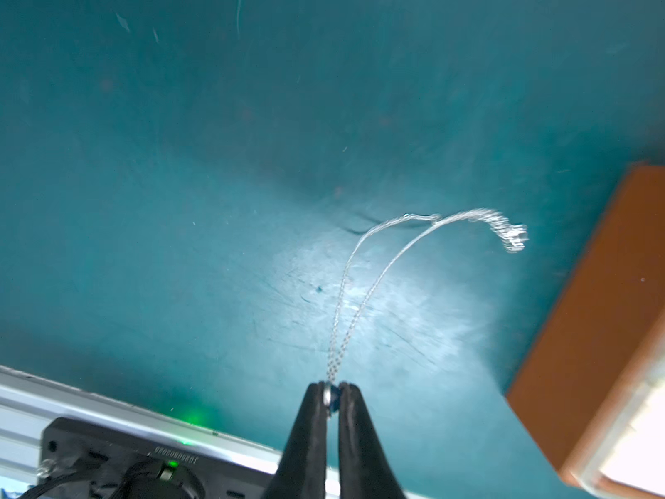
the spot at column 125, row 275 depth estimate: 19.5 cm
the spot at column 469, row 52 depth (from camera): 15.5 cm
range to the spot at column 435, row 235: 18.3 cm
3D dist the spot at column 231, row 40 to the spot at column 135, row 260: 14.6 cm
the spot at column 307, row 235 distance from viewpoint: 18.5 cm
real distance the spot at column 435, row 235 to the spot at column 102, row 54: 22.4 cm
